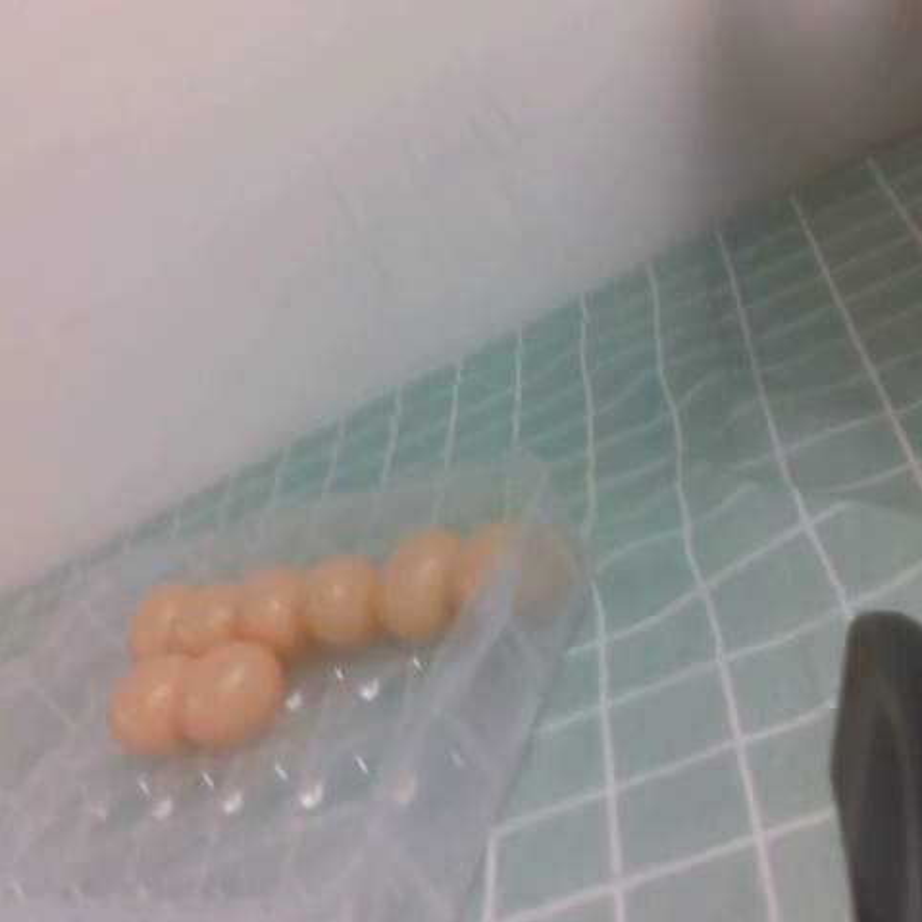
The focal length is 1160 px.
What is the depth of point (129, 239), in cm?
75.8
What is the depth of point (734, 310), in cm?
63.6
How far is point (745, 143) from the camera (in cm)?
71.2
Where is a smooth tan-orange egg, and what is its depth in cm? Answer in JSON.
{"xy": [147, 701], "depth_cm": 54.8}
